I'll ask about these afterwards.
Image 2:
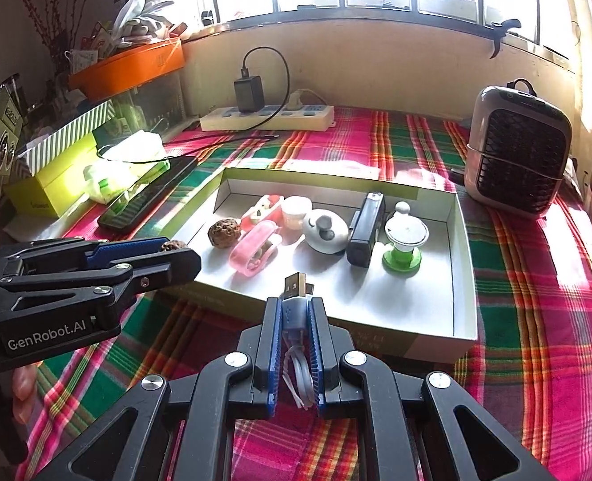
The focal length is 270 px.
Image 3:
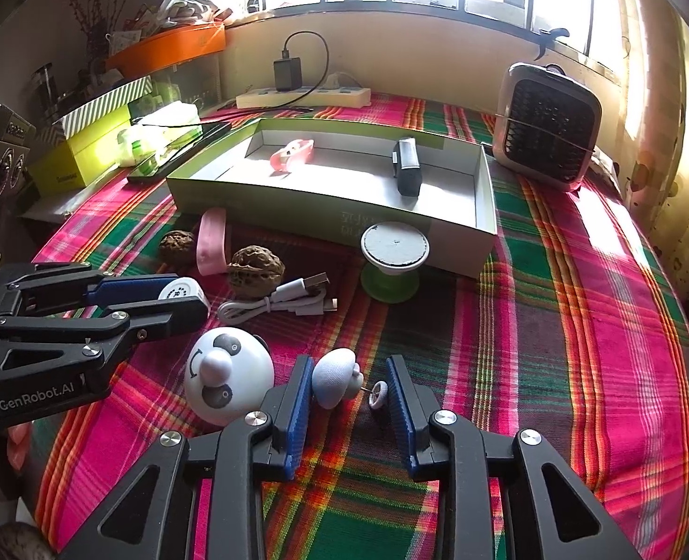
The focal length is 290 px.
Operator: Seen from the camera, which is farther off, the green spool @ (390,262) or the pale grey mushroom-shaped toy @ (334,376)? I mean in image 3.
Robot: The green spool.
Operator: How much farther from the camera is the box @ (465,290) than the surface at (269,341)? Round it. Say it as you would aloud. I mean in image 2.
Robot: Seven centimetres.
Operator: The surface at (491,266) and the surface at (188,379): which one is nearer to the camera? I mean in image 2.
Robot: The surface at (188,379).
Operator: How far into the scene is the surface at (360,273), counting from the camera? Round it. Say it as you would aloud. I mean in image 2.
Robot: Twenty-one centimetres.
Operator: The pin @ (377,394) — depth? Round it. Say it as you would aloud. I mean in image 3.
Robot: Twelve centimetres.
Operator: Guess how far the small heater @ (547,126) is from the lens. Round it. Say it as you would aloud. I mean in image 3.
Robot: Twenty-one centimetres.
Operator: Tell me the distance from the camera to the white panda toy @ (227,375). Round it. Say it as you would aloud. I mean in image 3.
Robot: Eleven centimetres.
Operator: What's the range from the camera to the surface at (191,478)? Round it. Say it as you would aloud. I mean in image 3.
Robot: Six centimetres.
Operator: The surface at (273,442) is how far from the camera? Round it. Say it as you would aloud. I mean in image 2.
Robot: Thirteen centimetres.
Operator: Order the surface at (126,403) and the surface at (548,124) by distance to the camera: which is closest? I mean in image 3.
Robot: The surface at (126,403).
